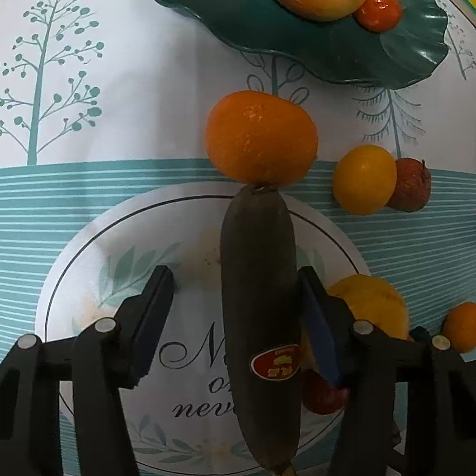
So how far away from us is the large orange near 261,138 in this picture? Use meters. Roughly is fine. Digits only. 0.09
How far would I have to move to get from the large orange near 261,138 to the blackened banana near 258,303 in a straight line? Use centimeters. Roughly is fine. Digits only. 6
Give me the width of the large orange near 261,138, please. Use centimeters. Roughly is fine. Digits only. 4
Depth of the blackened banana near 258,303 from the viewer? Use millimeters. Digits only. 96
